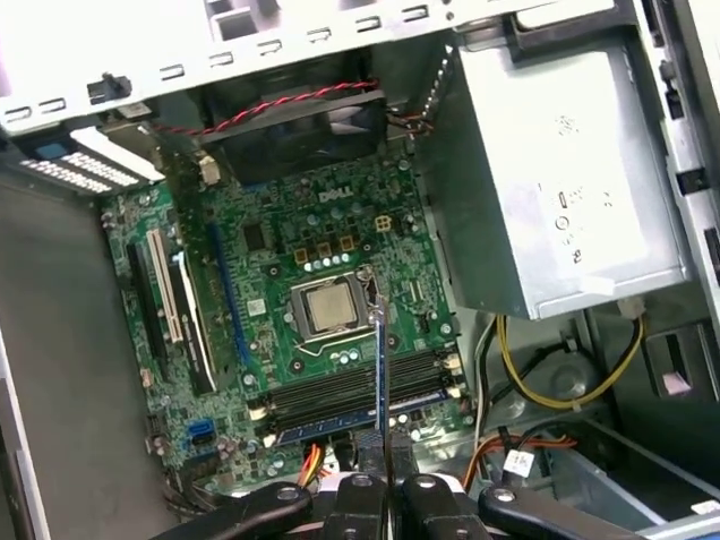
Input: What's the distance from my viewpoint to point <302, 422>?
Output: 33 cm
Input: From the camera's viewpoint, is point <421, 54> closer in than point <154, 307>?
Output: yep
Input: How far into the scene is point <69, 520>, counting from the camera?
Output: 24 cm
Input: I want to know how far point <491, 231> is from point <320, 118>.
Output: 11 cm
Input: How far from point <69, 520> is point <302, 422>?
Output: 15 cm
